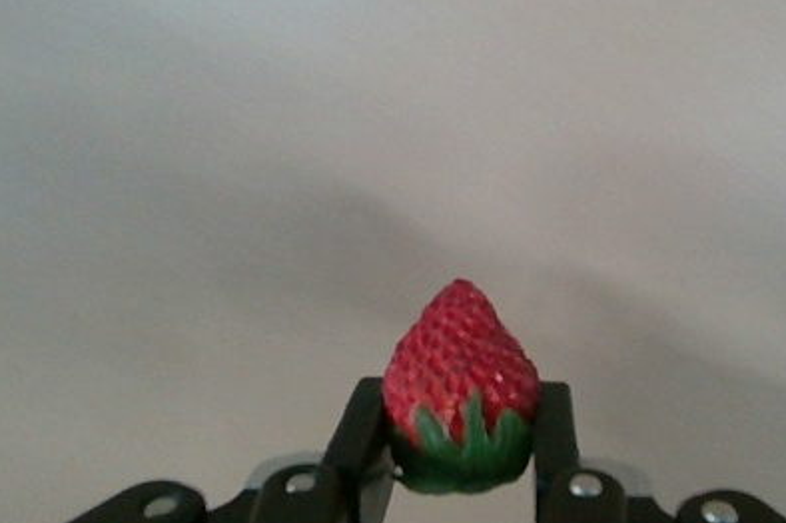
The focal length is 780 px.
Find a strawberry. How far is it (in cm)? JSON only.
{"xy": [461, 384], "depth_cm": 14.0}
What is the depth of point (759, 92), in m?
0.21
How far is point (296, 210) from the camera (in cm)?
22.9
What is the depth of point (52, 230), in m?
0.24
